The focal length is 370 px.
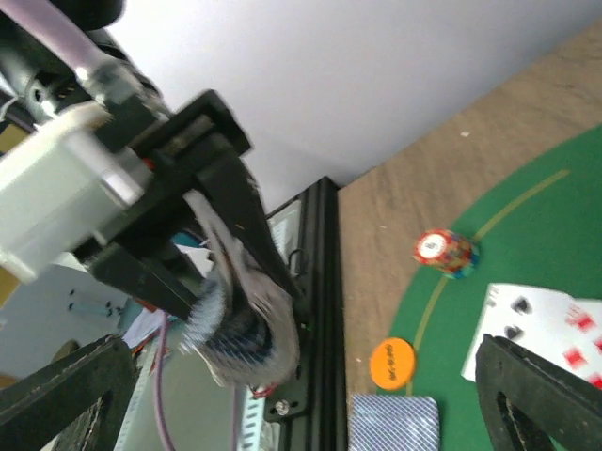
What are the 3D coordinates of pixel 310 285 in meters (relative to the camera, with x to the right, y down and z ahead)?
(0.016, 0.081, 0.497)

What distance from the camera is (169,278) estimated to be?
165 millimetres

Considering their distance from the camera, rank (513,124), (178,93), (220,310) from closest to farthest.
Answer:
1. (220,310)
2. (513,124)
3. (178,93)

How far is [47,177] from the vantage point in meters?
0.093

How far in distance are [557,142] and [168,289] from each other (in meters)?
0.385

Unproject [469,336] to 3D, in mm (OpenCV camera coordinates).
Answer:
(145, 95, 311)

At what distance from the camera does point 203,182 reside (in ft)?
0.511

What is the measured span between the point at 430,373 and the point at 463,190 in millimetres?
206

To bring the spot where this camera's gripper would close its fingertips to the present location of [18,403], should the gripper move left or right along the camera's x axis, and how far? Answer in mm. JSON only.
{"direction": "left", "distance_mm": 48}

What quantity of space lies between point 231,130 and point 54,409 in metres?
0.135

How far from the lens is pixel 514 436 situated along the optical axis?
7.9cm

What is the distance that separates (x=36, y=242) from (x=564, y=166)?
15.76 inches

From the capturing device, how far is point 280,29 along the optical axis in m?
0.507

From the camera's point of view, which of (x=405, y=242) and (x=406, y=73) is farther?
(x=406, y=73)

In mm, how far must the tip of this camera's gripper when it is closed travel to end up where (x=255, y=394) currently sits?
390

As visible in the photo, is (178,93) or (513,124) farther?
(178,93)

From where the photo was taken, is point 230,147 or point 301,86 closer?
point 230,147

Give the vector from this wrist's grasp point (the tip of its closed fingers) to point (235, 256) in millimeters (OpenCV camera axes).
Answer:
(-27, -22, 54)

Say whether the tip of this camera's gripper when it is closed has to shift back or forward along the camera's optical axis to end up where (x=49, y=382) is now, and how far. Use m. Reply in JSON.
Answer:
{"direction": "back", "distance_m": 0.029}

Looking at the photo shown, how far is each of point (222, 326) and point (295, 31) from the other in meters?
0.486

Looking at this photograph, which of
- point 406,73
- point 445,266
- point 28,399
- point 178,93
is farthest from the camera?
point 178,93

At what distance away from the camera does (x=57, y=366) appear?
0.072m

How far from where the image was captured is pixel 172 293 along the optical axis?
0.163 meters

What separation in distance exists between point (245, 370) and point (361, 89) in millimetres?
510

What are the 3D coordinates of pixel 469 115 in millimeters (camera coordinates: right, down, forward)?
(223, -144, 476)

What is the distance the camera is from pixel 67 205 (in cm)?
9.6

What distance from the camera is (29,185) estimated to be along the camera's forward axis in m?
0.092
